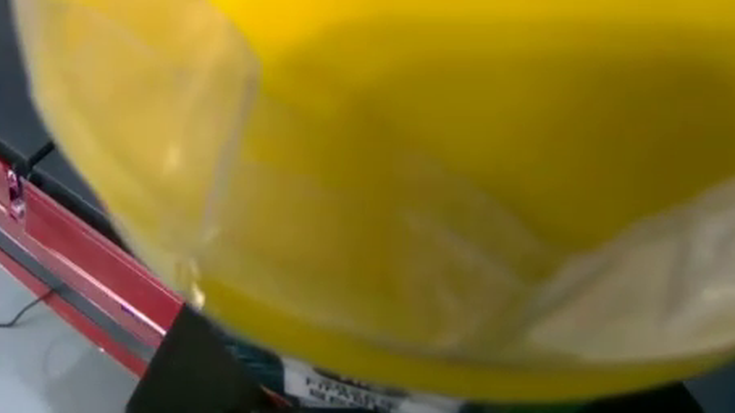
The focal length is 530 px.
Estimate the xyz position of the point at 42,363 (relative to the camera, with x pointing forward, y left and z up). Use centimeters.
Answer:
(114.0, 71.0, -34.4)

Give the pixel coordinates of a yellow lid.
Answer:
[472,133]

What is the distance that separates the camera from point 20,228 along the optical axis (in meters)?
0.330

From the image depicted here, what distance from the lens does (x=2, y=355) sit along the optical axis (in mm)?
1139

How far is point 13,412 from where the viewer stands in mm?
1099

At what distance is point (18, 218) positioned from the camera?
0.329m

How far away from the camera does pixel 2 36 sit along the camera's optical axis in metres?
0.376

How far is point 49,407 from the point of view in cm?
110.9

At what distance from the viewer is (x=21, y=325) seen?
116.7cm

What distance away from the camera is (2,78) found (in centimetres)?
35.7

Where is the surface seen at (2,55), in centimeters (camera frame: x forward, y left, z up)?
(36.7, 26.6, 11.0)
